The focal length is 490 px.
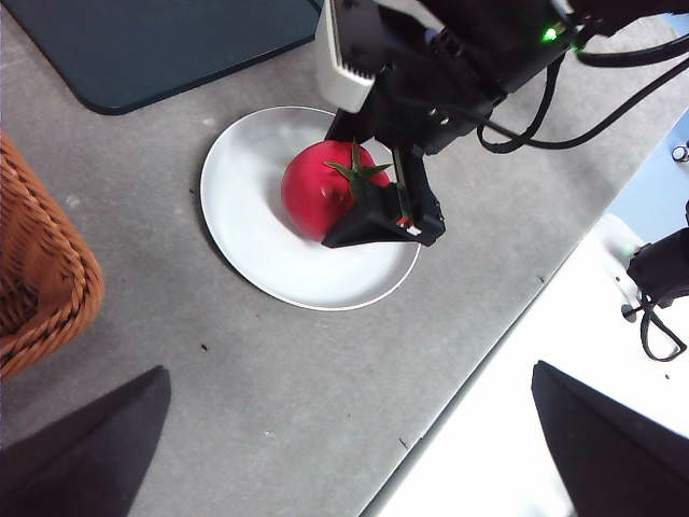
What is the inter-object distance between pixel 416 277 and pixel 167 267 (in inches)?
7.98

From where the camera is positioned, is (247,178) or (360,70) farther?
(247,178)

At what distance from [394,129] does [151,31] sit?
25.0 centimetres

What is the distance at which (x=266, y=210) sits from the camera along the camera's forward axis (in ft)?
1.292

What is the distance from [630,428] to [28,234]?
30.7 centimetres

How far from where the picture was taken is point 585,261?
1.686 feet

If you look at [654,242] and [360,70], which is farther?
[654,242]

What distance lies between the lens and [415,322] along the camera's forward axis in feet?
1.335

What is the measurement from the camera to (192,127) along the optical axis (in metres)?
0.404

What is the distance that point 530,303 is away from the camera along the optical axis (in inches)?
18.26

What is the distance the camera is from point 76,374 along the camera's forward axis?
0.303 metres

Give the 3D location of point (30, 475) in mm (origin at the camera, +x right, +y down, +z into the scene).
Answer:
(-51, 34, 77)

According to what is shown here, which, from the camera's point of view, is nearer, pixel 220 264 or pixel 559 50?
pixel 559 50

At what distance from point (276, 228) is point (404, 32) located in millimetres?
175

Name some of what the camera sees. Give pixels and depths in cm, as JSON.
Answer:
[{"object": "plate", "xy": [247, 226], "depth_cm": 38.1}, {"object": "tomato", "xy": [312, 189], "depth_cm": 35.5}]

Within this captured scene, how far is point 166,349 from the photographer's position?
0.328 meters

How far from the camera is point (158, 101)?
402 mm

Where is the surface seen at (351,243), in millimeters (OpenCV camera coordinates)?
(-1, -11, 365)
